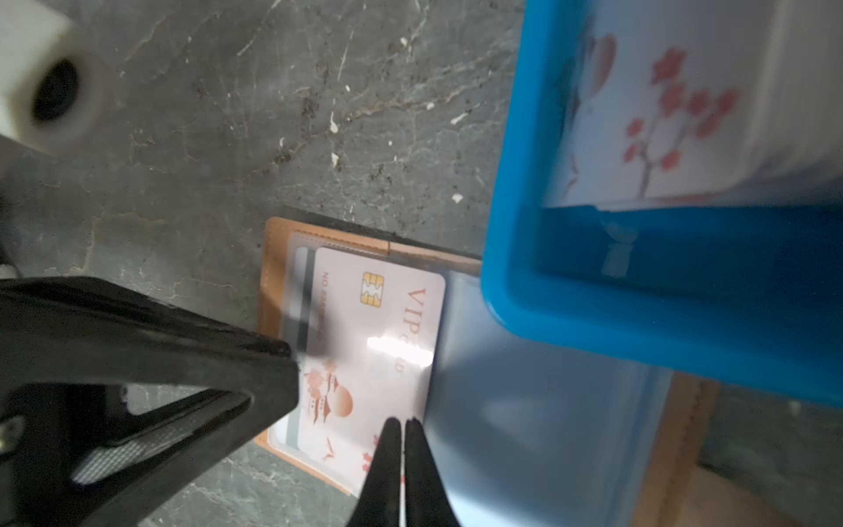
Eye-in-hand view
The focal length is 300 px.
Input: What direction, left or right, puts the gripper in line with the blue plastic tray at (724, 304)?
Output: Right.
Input: Side of the card at (376, 301) with respect to the end effector: left or right?
Output: Left.
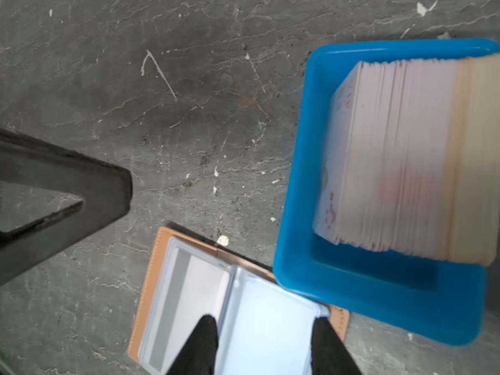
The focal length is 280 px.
Input: What direction, left or right, puts the gripper in line with the blue tray at (421, 295)?
Output: Right.
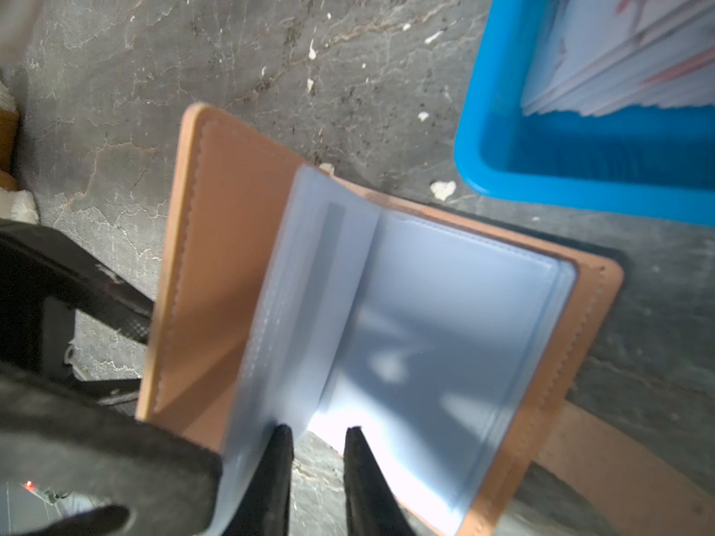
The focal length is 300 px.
Input: What direction, left or right, puts the gripper in line with the blue tray at (675, 164)?
Output: Right.
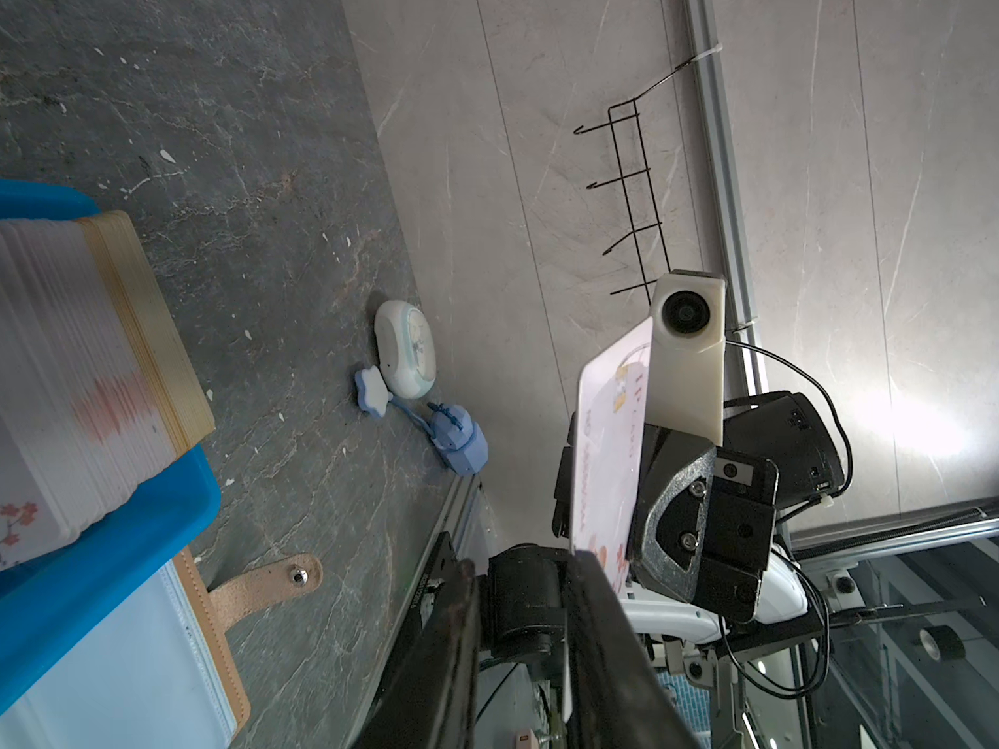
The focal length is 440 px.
Input: What direction, left or right, puts the gripper in line with the blue tray at (20, 600)?
Output: Left.
